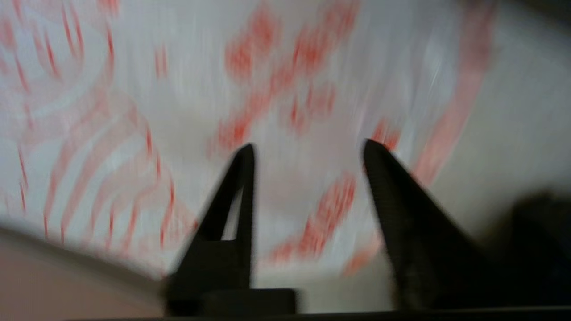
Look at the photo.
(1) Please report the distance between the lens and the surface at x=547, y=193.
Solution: ~35.7 cm
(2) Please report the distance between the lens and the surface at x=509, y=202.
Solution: ~35.9 cm
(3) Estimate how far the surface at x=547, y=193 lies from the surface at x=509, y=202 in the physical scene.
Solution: ~4.7 cm
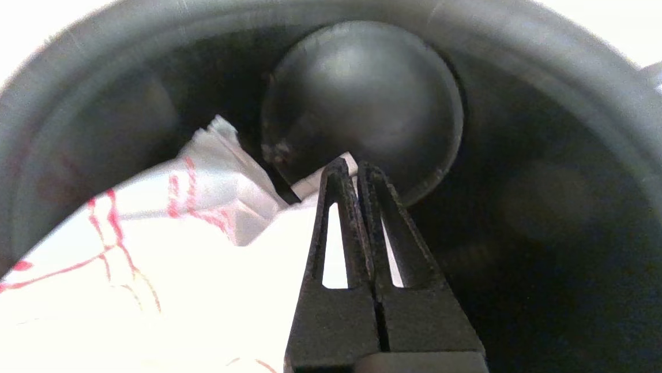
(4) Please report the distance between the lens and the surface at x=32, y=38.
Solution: ~33.5 cm
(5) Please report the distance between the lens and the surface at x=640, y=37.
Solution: ~27.4 cm
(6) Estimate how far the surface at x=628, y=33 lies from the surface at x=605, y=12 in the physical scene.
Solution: ~2.5 cm
